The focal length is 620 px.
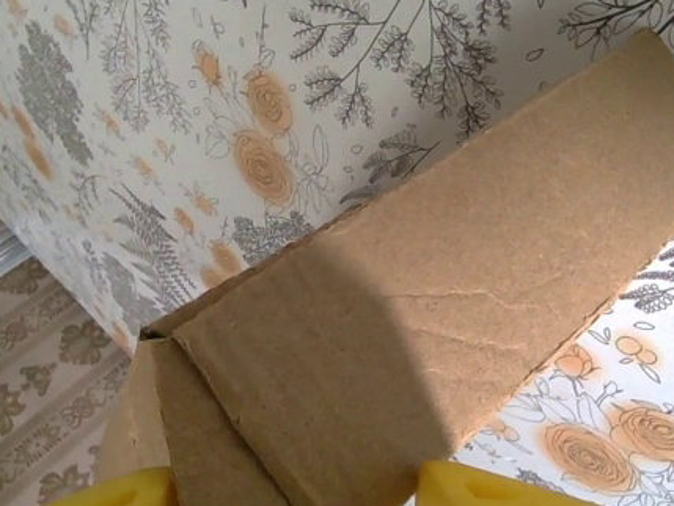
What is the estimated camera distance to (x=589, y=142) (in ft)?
0.441

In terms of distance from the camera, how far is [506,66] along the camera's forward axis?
18.4cm

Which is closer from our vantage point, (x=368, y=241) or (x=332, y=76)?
(x=368, y=241)

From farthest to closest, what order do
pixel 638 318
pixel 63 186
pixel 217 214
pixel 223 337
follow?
pixel 63 186 > pixel 217 214 > pixel 638 318 > pixel 223 337

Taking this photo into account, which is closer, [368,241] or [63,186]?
[368,241]

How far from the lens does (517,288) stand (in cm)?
11.7

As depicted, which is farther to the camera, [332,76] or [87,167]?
[87,167]

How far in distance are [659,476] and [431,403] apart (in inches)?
7.39

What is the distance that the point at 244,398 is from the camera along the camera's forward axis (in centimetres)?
9.0

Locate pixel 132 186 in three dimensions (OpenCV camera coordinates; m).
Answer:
(-0.143, -0.047, 0.421)

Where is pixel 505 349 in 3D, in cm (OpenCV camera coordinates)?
(3.0, 1.7, 11.2)

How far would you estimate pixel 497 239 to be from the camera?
0.387 feet

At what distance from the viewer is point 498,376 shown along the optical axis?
0.363 feet

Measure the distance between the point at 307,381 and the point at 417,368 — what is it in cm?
2.0

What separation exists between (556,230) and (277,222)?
8.31 inches

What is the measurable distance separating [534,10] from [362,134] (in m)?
0.086

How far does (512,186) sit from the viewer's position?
0.123 m

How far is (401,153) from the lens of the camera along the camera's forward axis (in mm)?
233

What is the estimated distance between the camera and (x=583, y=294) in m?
0.121

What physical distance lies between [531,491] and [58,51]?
0.389m

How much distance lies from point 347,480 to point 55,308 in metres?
0.833

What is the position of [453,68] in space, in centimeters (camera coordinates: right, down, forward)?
(3.6, -5.8, 19.6)

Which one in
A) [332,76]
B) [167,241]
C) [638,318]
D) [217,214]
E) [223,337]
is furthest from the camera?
[167,241]
